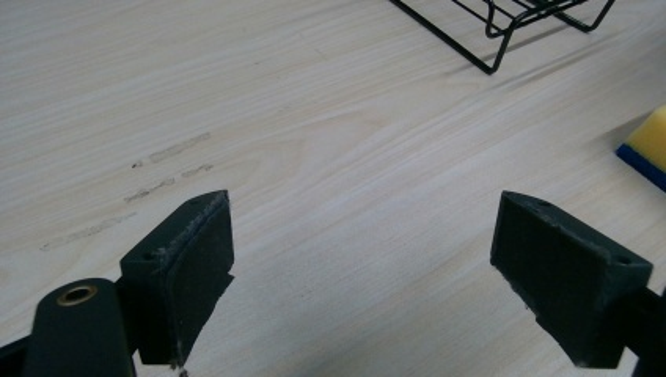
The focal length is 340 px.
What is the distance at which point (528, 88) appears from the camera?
23.9cm

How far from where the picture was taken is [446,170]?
7.96 inches

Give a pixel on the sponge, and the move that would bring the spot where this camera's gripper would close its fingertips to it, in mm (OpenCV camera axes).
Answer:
[647, 146], offset (164, -31, 73)

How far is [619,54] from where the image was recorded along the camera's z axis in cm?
25.7

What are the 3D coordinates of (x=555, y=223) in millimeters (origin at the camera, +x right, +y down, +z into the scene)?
(51, 8, 77)

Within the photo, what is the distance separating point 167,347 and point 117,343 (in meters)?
0.021

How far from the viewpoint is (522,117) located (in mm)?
224

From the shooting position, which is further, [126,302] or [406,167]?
[406,167]

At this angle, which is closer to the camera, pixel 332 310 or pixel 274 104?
pixel 332 310

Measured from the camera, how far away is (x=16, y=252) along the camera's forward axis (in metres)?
0.182

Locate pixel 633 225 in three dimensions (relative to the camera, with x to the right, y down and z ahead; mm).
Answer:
(158, 19, 178)

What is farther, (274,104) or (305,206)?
(274,104)

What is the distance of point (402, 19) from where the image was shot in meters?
0.293

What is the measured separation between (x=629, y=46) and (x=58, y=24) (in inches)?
19.10

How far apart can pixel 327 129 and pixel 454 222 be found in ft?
0.323

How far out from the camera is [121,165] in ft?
0.701

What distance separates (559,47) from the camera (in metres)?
0.264

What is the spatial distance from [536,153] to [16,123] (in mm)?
350
